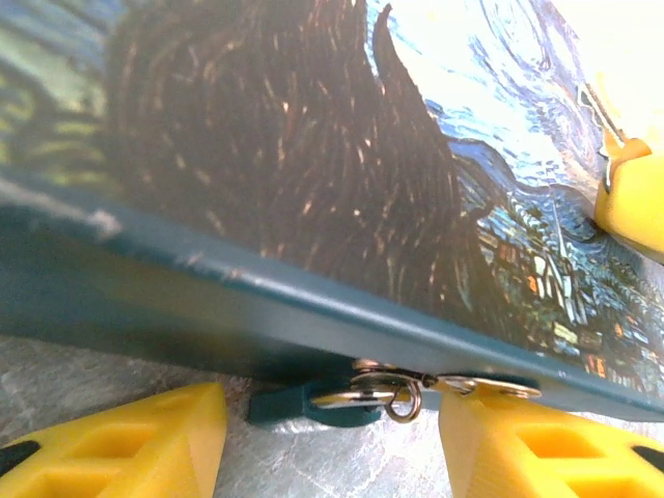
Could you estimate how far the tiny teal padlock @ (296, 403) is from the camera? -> 9.4 cm, roughly.
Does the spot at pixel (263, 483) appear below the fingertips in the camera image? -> Yes.
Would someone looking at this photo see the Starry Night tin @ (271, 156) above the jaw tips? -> Yes.
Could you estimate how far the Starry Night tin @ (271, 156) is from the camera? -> 4.1 cm, roughly.
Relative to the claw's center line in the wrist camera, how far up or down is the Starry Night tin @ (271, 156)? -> 6.3 cm up relative to the gripper axis.
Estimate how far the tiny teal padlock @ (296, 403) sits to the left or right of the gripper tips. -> 0.8 cm left.
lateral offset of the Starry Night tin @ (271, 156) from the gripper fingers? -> Probably 0.6 cm left.
